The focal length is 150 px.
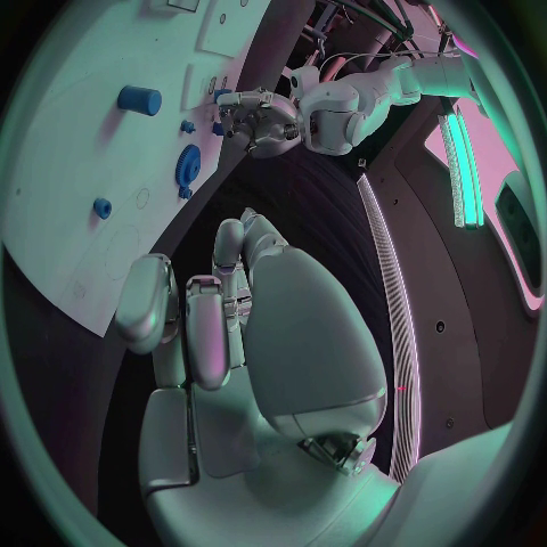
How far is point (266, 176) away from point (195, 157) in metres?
0.903

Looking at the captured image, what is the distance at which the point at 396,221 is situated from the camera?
141.2 cm

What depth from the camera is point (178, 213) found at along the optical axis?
0.293m

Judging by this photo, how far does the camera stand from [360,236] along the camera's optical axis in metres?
1.422

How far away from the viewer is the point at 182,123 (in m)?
0.158

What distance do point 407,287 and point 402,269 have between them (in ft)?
0.565

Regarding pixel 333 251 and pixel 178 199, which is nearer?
pixel 178 199

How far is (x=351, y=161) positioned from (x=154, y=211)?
106.35 inches

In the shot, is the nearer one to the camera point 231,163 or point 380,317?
point 231,163

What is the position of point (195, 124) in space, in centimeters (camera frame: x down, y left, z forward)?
(-18.8, 11.8, 18.7)

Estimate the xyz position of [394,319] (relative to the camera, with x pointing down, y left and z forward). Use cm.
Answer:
(34.7, -115.5, 113.7)

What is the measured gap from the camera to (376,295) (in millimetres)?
1166

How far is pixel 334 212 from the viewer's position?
130.4 centimetres

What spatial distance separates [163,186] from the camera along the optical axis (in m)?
0.189

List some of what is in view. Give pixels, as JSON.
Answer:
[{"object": "thick cylinder", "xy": [139, 100]}]

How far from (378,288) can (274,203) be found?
113.4 centimetres

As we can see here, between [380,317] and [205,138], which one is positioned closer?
[205,138]

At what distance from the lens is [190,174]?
0.731ft
